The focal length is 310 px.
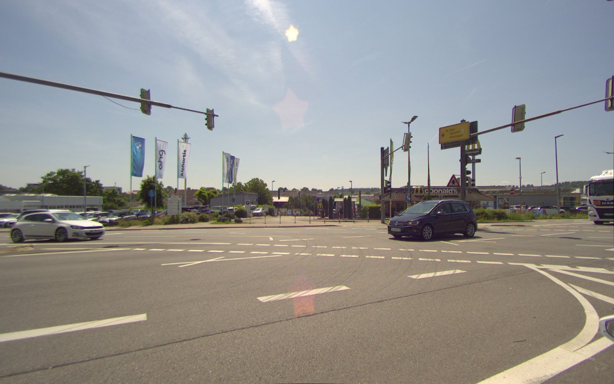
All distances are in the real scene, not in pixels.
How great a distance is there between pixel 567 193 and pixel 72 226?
231 feet

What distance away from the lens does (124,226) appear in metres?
25.3

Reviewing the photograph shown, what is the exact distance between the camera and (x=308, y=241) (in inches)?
440

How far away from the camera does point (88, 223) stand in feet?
47.4

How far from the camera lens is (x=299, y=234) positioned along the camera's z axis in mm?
14282

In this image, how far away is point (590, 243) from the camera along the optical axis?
1073 cm

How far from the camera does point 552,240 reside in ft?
37.1

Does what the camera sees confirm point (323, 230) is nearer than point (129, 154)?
Yes

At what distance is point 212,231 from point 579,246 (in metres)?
15.5

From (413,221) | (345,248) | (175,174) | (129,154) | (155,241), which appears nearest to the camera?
(345,248)

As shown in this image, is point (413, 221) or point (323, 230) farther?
point (323, 230)

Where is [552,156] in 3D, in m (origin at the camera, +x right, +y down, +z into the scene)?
(27.32, -4.09, 35.37)

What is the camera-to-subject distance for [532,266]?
265 inches

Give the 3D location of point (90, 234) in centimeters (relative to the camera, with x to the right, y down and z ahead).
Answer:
(-1006, 177, 1451)

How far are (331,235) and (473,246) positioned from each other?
18.5ft

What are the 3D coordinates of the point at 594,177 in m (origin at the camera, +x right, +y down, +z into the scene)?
(20.63, -1.18, 22.78)

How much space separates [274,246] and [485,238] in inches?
318

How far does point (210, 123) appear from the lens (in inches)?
639

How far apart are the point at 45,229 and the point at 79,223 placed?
150 centimetres

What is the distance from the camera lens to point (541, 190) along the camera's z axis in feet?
185

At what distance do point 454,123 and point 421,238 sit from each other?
33.5 ft

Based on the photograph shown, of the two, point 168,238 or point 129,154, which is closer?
point 168,238

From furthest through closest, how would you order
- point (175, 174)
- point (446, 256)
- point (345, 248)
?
point (175, 174) > point (345, 248) > point (446, 256)
